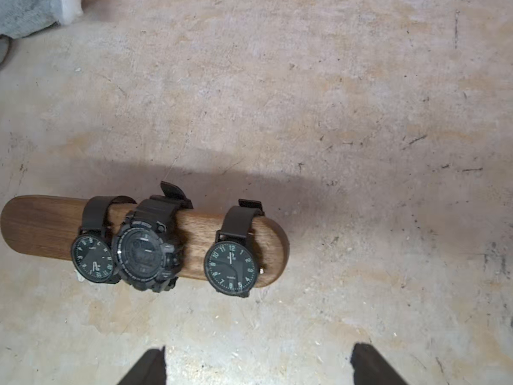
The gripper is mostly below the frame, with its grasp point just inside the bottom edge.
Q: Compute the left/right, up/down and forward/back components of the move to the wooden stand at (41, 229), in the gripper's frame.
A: left by 7.3 inches / down by 1.5 inches / forward by 5.9 inches
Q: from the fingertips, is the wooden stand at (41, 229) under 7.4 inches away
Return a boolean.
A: false
